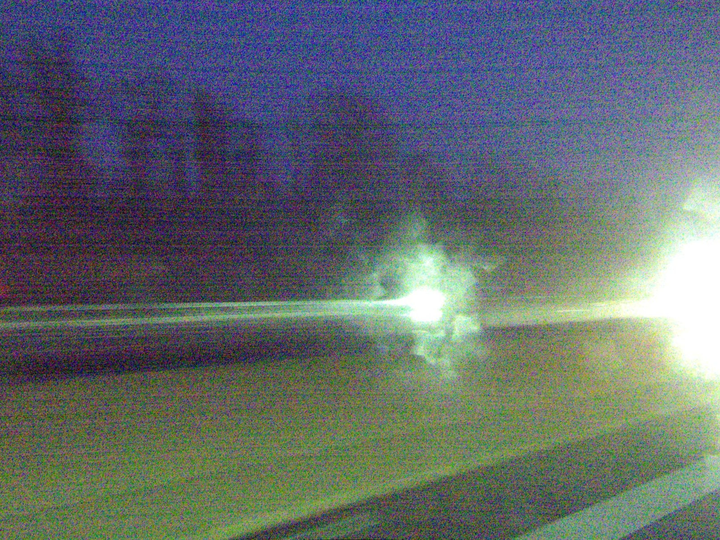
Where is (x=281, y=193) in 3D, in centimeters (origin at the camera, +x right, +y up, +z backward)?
(-730, 678, -4091)

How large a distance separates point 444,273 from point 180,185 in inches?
1573

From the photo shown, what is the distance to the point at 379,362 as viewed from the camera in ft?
10.9

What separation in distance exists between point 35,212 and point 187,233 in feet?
55.2

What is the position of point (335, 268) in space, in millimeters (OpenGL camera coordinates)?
(-2662, 109, -47268)

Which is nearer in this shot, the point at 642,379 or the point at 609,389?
the point at 609,389

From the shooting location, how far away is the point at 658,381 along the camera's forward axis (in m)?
5.23

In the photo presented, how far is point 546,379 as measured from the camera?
4248mm

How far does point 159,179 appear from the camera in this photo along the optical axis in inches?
1607

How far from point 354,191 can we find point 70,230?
120 feet

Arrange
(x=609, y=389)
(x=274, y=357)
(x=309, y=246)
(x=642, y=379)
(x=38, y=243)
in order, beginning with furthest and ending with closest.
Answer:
(x=309, y=246) > (x=38, y=243) > (x=642, y=379) > (x=609, y=389) > (x=274, y=357)

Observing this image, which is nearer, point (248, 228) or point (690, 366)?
point (690, 366)

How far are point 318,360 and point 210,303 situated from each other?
31.1m

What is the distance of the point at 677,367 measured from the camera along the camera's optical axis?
5577 millimetres

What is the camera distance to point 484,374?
12.7 feet

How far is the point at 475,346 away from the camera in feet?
12.6

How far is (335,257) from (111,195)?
71.6 ft

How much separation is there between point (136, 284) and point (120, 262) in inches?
124

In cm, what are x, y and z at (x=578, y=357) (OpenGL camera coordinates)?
(225, -87, -457)

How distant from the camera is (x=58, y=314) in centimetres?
2710

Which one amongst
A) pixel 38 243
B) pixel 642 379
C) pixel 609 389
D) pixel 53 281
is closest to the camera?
pixel 609 389

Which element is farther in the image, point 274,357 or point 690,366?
point 690,366

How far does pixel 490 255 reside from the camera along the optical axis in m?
60.8
